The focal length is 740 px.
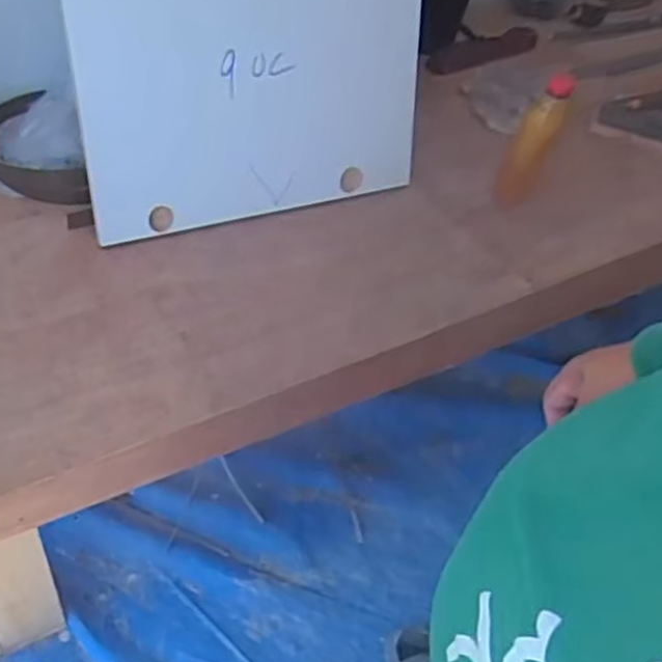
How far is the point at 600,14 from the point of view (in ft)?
5.015

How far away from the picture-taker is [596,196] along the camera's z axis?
119.9 cm

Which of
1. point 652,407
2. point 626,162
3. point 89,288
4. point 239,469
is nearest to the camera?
point 652,407

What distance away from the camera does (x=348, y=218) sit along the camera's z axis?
1084 mm

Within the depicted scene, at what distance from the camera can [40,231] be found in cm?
95.6

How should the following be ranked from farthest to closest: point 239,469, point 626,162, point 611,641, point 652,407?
1. point 239,469
2. point 626,162
3. point 652,407
4. point 611,641

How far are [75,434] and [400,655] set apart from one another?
0.793 m

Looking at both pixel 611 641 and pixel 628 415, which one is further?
pixel 628 415

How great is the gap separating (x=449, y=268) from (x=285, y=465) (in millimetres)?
658

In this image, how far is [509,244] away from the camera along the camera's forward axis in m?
1.107

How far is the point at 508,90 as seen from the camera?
1.300 metres

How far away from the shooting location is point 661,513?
295 millimetres

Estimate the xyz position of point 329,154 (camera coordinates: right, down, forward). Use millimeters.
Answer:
(-15, -246, 1094)

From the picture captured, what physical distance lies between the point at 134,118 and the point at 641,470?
0.838 meters

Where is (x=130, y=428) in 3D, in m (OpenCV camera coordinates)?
(-0.231, 0.112, 0.806)

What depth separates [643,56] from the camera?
4.846 ft

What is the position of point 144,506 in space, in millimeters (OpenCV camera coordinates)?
(-375, 353, 1406)

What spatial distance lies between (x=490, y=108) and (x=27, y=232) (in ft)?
2.436

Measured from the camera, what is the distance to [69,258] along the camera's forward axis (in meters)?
0.929

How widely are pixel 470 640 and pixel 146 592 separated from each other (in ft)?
3.560

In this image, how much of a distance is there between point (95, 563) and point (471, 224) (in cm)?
88.1

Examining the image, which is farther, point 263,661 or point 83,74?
point 263,661

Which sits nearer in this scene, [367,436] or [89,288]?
[89,288]
